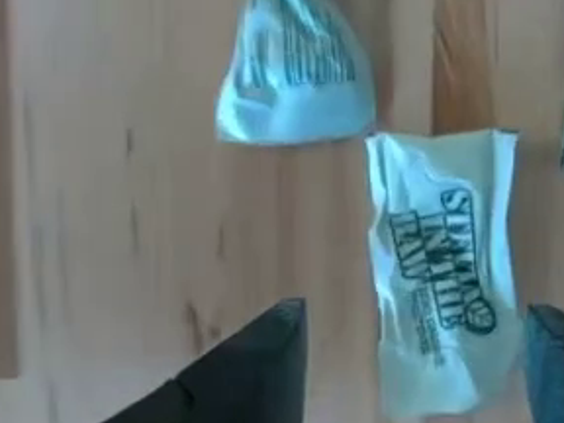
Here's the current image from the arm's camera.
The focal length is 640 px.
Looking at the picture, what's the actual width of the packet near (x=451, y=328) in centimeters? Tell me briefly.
Around 2.9 cm across.
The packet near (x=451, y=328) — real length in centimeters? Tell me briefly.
Maybe 5.9 cm.
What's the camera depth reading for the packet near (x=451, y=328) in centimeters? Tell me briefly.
Depth: 13.6 cm.
